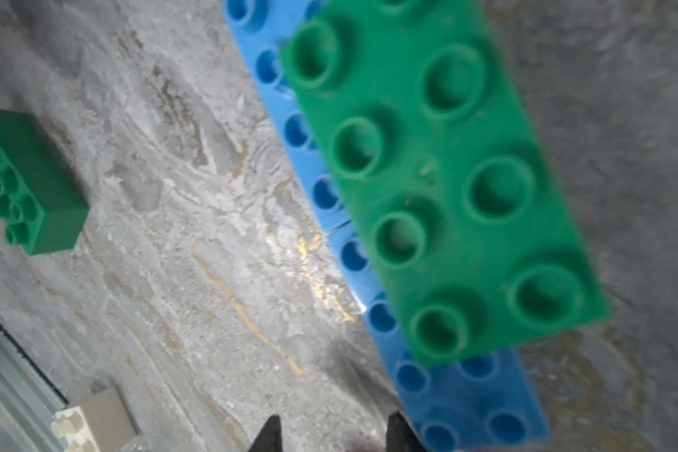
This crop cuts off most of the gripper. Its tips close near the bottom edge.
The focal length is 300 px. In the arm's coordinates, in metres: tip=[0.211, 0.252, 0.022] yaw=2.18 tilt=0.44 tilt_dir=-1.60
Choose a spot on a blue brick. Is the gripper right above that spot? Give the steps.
Blue brick: pixel (263, 23)
Going straight down, the gripper lands at: (357, 399)
Error right in the image ≈ -0.019 m
Error up in the image ≈ 0.109 m
Image right, in the arm's axes = (cos(yaw), sin(yaw)) = (cos(2.18), sin(2.18)) = (-0.572, 0.820)
Image up, in the arm's axes = (-sin(yaw), cos(yaw)) = (-0.820, -0.572)
Move = error right * image right + error up * image up = -0.019 * (-0.572, 0.820) + 0.109 * (-0.820, -0.572) = (-0.079, -0.078) m
New position = tip + move = (0.211, 0.252) + (-0.079, -0.078) = (0.132, 0.174) m
Distance to move = sqrt((-0.079)^2 + (-0.078)^2) = 0.111 m
Lined up (within 0.02 m)? 0.111 >= 0.02, so no
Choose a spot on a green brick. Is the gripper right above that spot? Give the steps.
Green brick: pixel (16, 170)
Going straight down, the gripper lands at: (357, 399)
Error right in the image ≈ -0.156 m
Error up in the image ≈ 0.079 m
Image right, in the arm's axes = (cos(yaw), sin(yaw)) = (cos(2.18), sin(2.18)) = (-0.572, 0.820)
Image up, in the arm's axes = (-sin(yaw), cos(yaw)) = (-0.820, -0.572)
Move = error right * image right + error up * image up = -0.156 * (-0.572, 0.820) + 0.079 * (-0.820, -0.572) = (0.024, -0.173) m
New position = tip + move = (0.211, 0.252) + (0.024, -0.173) = (0.235, 0.079) m
Distance to move = sqrt(0.024^2 + (-0.173)^2) = 0.175 m
Lined up (within 0.02 m)? 0.175 >= 0.02, so no
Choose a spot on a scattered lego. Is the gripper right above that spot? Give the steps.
Scattered lego: pixel (96, 428)
Going straight down, the gripper lands at: (357, 399)
Error right in the image ≈ -0.145 m
Error up in the image ≈ -0.047 m
Image right, in the arm's axes = (cos(yaw), sin(yaw)) = (cos(2.18), sin(2.18)) = (-0.572, 0.820)
Image up, in the arm's axes = (-sin(yaw), cos(yaw)) = (-0.820, -0.572)
Move = error right * image right + error up * image up = -0.145 * (-0.572, 0.820) + (-0.047) * (-0.820, -0.572) = (0.121, -0.092) m
New position = tip + move = (0.211, 0.252) + (0.121, -0.092) = (0.332, 0.160) m
Distance to move = sqrt(0.121^2 + (-0.092)^2) = 0.152 m
Lined up (within 0.02 m)? 0.152 >= 0.02, so no
